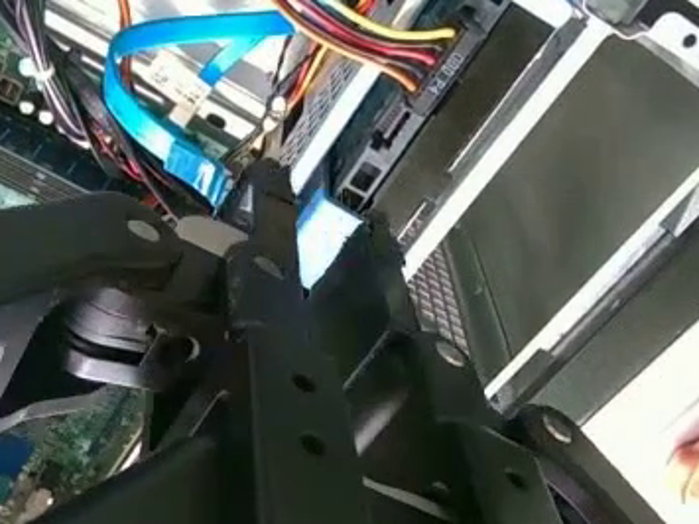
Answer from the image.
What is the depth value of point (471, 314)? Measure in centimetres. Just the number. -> 30.8
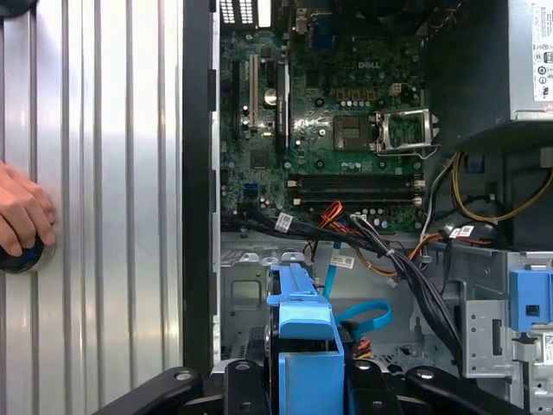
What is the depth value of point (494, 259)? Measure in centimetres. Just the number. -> 28.4
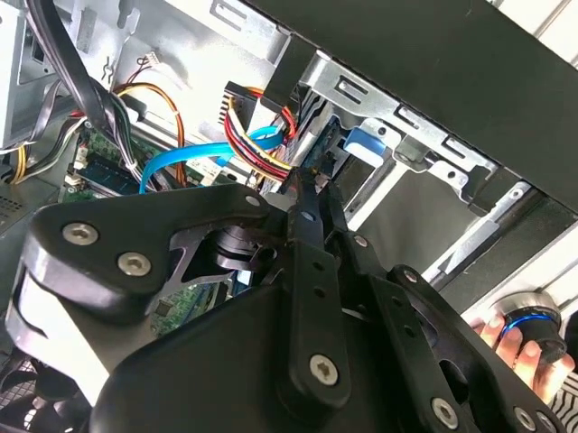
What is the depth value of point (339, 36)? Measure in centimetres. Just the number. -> 11.2
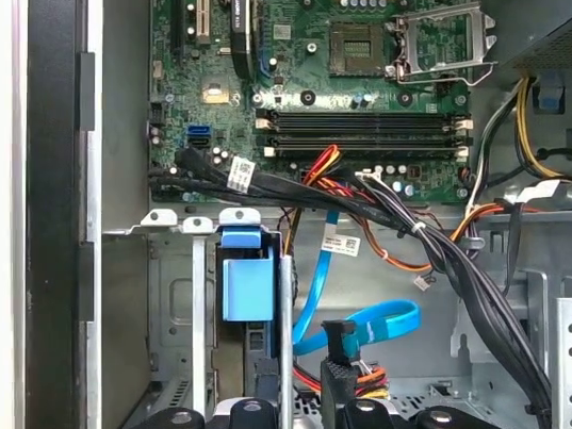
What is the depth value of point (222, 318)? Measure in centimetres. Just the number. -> 18.3
